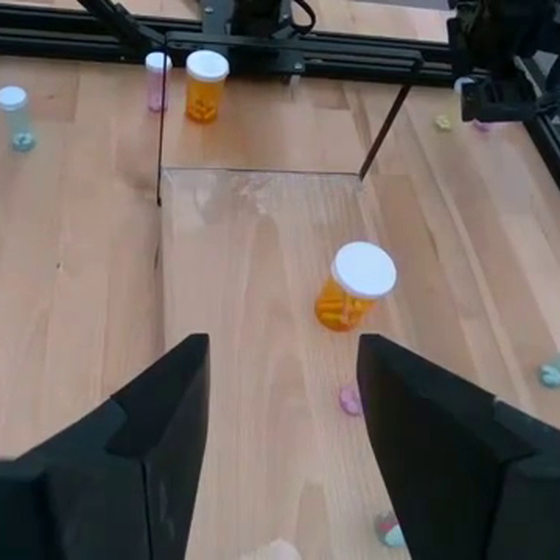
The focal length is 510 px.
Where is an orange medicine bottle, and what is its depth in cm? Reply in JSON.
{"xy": [360, 282], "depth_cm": 35.6}
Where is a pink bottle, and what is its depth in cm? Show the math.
Position in the image: (159, 61)
Endpoints: (158, 52), (158, 111)
Size in the image = 111 - 52 = 59 px
True size ~ 6.4 cm
Distance = focal length * true size / size in the image = 510 * 6.4 / 59 = 55.3 cm
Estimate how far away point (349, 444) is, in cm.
35.8
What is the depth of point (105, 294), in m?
0.446
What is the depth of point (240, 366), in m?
0.379
